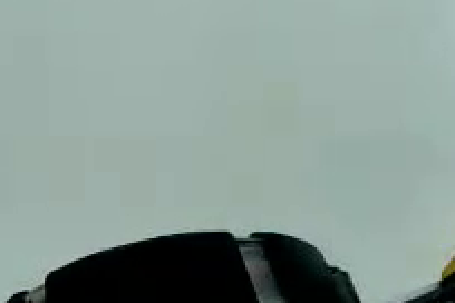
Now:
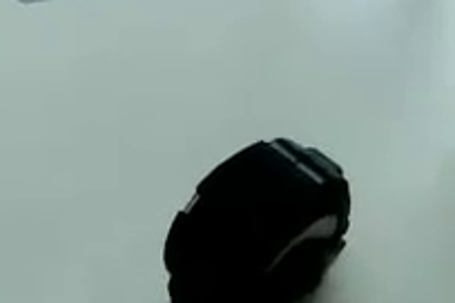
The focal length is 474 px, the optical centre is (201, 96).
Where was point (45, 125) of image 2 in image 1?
[34, 44]
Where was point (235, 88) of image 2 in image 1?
[305, 77]
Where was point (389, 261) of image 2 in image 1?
out of view
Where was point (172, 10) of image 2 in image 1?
out of view
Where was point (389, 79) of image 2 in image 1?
out of view
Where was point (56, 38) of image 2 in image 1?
out of view
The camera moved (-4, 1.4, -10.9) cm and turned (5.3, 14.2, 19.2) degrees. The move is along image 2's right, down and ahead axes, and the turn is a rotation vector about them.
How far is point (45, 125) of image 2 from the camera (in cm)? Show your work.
Same point in image 1: (34, 44)
Lens distortion: too large to triangulate
Depth by eye ≈ 33.2 cm
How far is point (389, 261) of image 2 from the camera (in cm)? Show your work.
Same point in image 1: out of view, so can't triangulate
Depth by eye ≈ 25.4 cm
